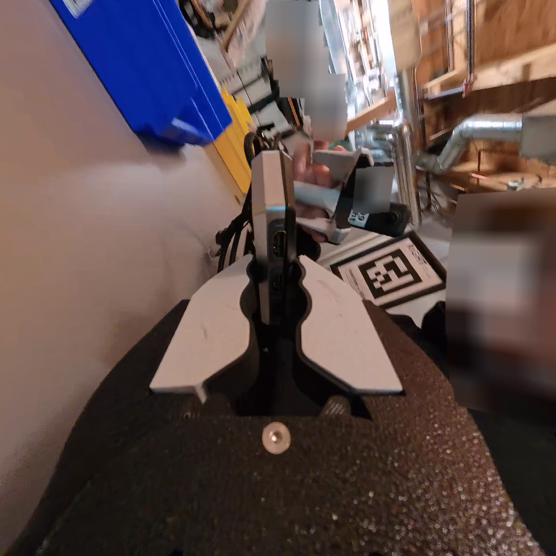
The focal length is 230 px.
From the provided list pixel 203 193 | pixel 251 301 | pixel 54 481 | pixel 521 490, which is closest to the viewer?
pixel 54 481

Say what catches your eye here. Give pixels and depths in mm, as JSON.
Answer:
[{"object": "blue bin", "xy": [150, 69], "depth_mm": 266}, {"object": "silver HDMI switch", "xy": [269, 210], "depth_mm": 99}]

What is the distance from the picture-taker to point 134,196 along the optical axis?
252 mm

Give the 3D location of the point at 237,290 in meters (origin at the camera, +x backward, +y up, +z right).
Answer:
(-0.097, -0.005, -0.017)

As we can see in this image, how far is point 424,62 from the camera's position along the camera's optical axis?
3.28m

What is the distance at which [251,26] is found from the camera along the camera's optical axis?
1027 mm

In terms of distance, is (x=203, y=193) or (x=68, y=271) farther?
(x=203, y=193)

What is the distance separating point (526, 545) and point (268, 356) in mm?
361

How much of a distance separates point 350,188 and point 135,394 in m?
0.27

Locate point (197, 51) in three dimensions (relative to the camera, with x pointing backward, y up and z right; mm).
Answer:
(-413, 401, -143)

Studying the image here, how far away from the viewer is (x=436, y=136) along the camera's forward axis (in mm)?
3432

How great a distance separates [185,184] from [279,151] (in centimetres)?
33.6

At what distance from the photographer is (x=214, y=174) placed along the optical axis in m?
0.57

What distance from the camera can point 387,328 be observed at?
0.262 ft

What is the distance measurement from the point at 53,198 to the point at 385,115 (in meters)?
4.81

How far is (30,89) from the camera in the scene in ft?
0.61

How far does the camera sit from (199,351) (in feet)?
0.23

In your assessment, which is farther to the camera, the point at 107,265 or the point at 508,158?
the point at 508,158
